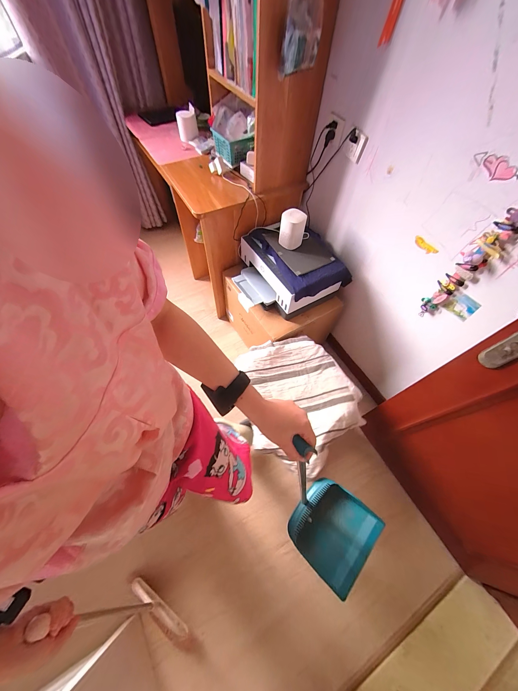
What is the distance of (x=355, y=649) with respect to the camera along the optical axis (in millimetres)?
900

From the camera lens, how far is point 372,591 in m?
0.98

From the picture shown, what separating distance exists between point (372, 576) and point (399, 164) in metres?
1.58

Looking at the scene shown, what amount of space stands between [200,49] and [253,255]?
1.06 m

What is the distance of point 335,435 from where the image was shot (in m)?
0.92

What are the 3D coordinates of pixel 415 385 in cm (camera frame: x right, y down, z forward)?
(55.7, 14.4, 88.1)

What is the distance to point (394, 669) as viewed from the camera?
936 mm

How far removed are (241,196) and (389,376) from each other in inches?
46.34

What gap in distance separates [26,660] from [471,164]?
1.31 meters

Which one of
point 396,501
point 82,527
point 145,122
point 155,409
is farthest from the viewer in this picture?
point 145,122

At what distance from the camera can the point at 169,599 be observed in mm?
962

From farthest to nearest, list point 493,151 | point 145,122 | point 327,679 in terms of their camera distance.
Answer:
point 145,122
point 327,679
point 493,151

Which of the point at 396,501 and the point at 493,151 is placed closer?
the point at 493,151

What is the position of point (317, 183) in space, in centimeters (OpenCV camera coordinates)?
(28.1, -77.2, 117.8)

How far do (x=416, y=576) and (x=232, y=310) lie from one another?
1434mm

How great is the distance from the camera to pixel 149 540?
1053 millimetres

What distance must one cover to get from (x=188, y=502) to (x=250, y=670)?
1.961ft

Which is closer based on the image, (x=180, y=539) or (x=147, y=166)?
(x=180, y=539)

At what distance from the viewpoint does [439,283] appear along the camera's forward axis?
0.83 m

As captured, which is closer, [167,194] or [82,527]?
[82,527]

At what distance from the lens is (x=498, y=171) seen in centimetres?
61.9

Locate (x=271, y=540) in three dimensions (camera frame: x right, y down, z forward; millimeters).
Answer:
(53, 854, 1080)

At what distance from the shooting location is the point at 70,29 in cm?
121.9
